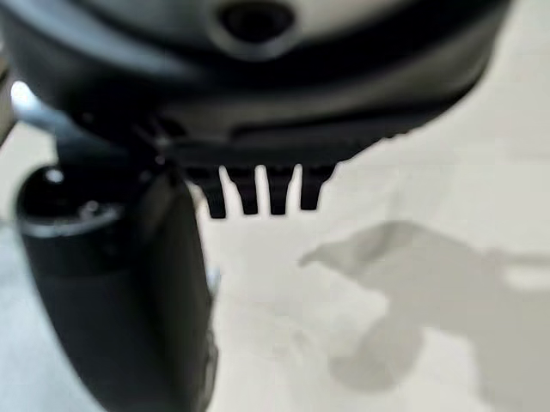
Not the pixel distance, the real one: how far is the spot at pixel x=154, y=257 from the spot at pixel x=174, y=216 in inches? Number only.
0.5
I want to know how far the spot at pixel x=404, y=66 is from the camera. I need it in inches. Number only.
1.9
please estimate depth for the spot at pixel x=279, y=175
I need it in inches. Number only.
4.9
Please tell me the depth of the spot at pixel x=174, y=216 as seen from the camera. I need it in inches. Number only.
3.0
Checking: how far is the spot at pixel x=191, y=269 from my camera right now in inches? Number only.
3.4
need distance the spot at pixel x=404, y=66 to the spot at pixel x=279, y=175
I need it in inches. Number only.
3.1
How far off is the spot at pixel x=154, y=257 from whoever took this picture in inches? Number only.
2.7
